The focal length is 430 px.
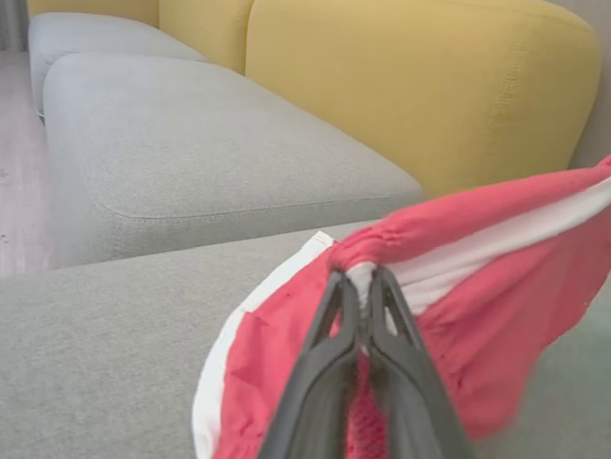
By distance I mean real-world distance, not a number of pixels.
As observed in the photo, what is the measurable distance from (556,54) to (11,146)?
1.63 metres

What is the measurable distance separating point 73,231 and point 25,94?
74.74 inches

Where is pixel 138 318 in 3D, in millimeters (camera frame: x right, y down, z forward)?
(-114, 62, 311)

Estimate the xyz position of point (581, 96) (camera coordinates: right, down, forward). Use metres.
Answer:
(0.524, -0.255, 0.766)

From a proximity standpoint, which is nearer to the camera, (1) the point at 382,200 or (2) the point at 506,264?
(2) the point at 506,264

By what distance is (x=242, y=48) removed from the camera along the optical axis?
5.262 ft

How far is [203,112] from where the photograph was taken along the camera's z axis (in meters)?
0.86

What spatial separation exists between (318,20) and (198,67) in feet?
1.34

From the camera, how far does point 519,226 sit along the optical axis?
16.3 cm

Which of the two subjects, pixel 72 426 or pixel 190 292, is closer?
pixel 72 426

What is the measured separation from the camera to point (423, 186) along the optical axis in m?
0.84

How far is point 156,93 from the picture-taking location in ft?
3.13

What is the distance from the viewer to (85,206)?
0.59 m

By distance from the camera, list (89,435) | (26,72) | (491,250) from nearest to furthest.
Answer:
(491,250)
(89,435)
(26,72)

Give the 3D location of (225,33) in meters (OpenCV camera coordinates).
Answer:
(-0.290, -0.719, 1.660)

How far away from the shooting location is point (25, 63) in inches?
106.12

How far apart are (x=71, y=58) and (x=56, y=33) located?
542mm

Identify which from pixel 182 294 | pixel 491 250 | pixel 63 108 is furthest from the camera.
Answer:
pixel 63 108

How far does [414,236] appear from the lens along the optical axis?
0.14 metres

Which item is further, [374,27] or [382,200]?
[374,27]

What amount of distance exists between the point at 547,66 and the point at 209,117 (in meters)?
0.60

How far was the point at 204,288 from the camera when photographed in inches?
13.93

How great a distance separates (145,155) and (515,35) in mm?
616
